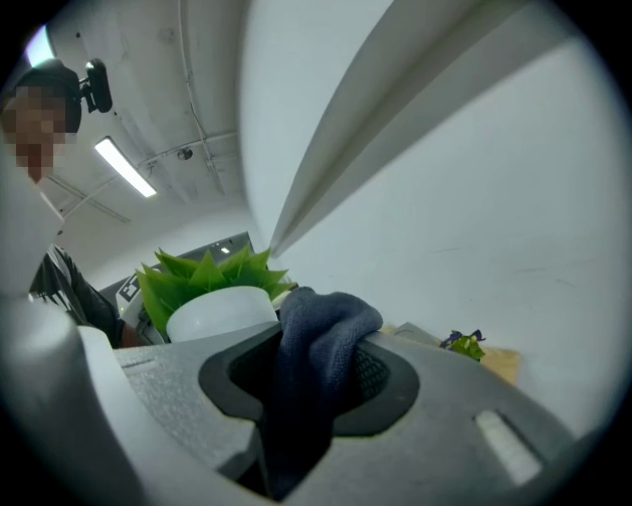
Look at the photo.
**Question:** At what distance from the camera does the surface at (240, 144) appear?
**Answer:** 1539 mm.

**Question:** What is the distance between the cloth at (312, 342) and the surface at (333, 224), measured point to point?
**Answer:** 739 mm.

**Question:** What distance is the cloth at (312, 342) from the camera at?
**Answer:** 88 mm.

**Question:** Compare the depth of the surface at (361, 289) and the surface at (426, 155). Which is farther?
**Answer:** The surface at (361, 289).

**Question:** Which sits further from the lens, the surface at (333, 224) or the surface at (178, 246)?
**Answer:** The surface at (178, 246).

